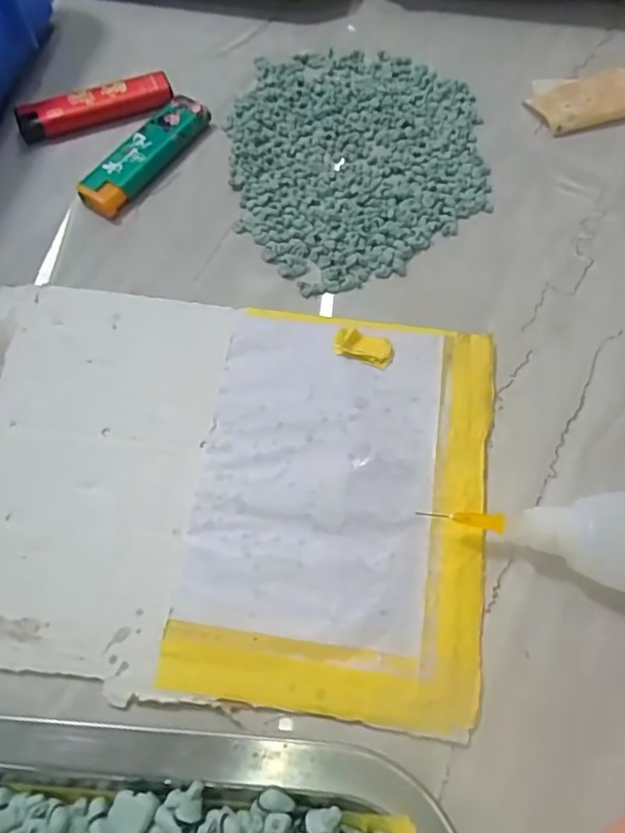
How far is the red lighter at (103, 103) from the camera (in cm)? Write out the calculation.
Endpoints: (17, 127), (171, 89)
True size ≈ 8.3 cm
Size in pixels = √((171 - 17)² + (127 - 89)²) = 159 px
Focal length ≈ 590 px
Depth = focal length · true size / size in pixels = 590 · 8.3 / 159 = 30.8 cm
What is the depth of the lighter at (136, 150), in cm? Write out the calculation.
Endpoints: (89, 208), (199, 102)
True size ≈ 7.6 cm
Size in pixels = √((199 - 89)² + (208 - 102)²) = 153 px
Depth = focal length · true size / size in pixels = 590 · 7.6 / 153 = 29.3 cm
